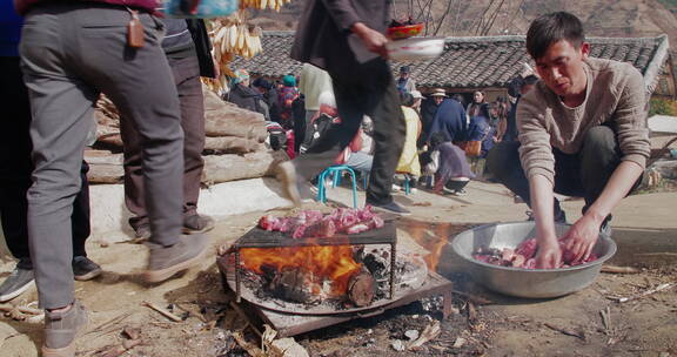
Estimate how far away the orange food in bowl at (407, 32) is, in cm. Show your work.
Edge pixels: (387, 34), (422, 29)
Real size ≈ 20.0 cm
Size in pixels = √((422 − 387)² + (34 − 29)²) = 35 px
Focal length ≈ 500 px
Depth = focal length × real size / size in pixels = 500 × 20.0 / 35 = 285.7 cm
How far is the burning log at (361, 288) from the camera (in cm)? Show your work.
Edge pixels: (361, 270), (361, 307)
Real size ≈ 19.3 cm
Size in pixels = 307 − 270 = 37 px
Depth = focal length × real size / size in pixels = 500 × 19.3 / 37 = 260.8 cm
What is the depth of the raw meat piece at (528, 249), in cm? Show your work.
Edge pixels: (516, 248), (537, 248)
Real size ≈ 13.5 cm
Size in pixels = 537 − 516 = 21 px
Depth = focal length × real size / size in pixels = 500 × 13.5 / 21 = 321.4 cm
